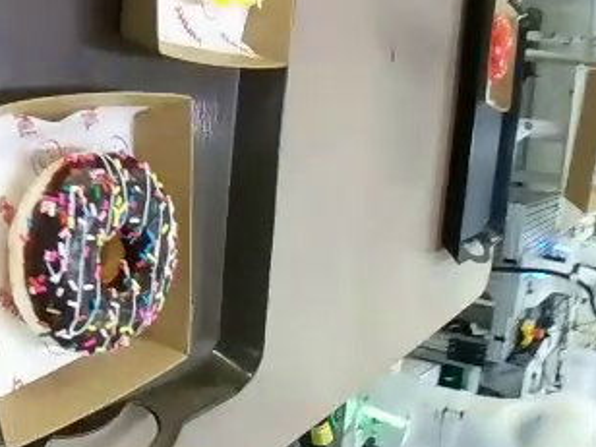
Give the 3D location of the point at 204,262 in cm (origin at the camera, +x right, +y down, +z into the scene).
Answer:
(-6.0, 2.4, 44.4)

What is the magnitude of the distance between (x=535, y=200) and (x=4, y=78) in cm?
273.3

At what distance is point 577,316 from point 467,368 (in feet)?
1.781

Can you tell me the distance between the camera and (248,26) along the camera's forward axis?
429 millimetres

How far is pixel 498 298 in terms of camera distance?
255.3cm

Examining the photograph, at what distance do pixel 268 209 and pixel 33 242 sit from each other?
0.201 meters

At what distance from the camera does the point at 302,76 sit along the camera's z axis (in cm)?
52.1

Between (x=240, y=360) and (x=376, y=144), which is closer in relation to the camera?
(x=240, y=360)

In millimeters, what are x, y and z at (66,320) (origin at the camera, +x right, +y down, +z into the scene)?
(-100, 41, 289)

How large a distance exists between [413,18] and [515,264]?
1.966m

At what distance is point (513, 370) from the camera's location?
8.744 feet

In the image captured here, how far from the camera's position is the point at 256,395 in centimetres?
53.7

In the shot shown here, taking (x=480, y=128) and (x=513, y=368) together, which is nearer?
(x=480, y=128)

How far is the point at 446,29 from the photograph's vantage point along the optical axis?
79.5 cm

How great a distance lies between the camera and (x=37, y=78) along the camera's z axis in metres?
0.305

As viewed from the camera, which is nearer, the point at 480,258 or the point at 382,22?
the point at 382,22

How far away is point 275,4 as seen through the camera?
424 millimetres

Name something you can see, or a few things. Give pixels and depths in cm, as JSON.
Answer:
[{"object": "dark donut", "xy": [95, 248], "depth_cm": 29.6}]
